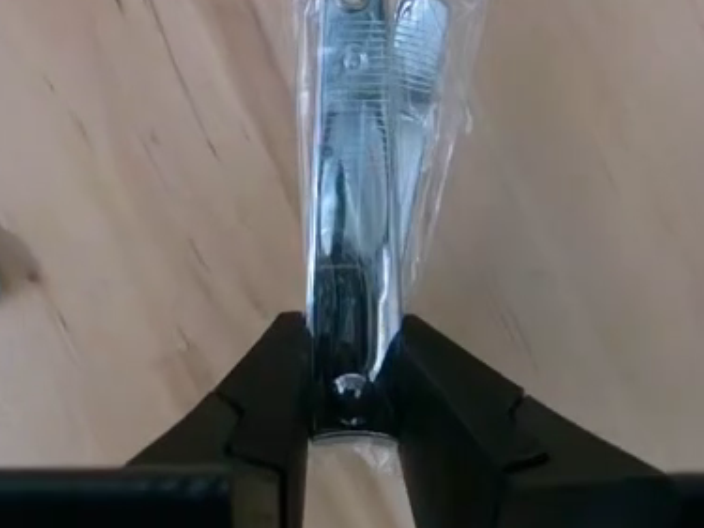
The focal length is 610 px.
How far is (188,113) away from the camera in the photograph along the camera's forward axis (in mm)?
124

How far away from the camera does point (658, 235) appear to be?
0.412ft

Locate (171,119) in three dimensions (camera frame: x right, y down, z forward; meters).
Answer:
(-0.038, -0.030, 0.124)

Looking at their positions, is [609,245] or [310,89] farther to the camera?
[609,245]

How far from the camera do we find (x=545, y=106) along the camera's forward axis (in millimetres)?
124

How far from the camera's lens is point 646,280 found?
0.13 m

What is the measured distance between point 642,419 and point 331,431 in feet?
0.23

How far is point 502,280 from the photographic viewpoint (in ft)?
0.41

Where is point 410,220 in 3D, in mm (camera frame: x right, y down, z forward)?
(10, -7, 104)

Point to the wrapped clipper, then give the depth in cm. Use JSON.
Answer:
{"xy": [350, 356], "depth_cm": 9.8}

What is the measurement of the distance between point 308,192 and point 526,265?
0.05 meters

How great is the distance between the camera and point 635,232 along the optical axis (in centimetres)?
12.6

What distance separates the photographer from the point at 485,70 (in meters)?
0.12

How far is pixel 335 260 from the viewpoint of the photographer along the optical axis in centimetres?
9.9

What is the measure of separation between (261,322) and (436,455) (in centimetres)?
5.8

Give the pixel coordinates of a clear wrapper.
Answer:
(352, 186)

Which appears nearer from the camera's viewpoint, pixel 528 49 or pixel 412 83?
pixel 412 83

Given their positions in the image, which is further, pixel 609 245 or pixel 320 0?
pixel 609 245

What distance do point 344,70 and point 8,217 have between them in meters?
0.08
